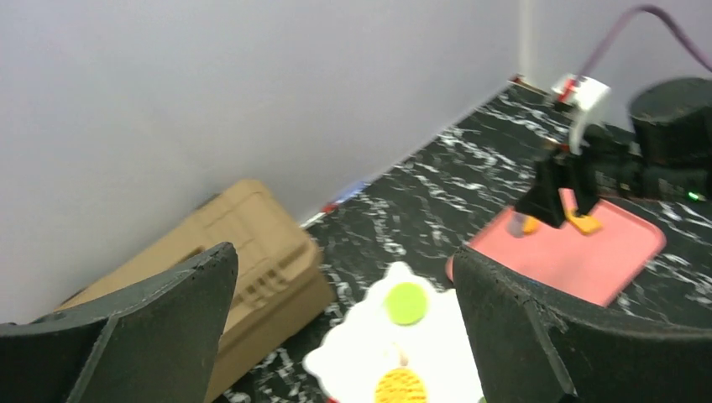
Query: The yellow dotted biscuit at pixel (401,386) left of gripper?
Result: No
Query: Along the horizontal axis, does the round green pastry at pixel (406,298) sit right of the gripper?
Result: Yes
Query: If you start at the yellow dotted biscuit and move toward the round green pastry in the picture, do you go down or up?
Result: up
